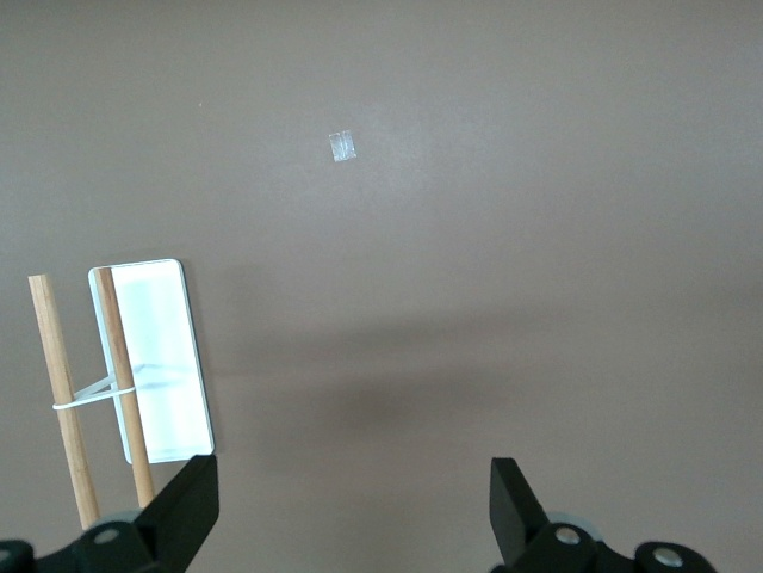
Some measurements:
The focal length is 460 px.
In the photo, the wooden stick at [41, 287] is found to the left of the gripper.
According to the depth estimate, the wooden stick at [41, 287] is 394 mm from the camera.
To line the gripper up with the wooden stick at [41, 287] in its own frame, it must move 46 mm up.
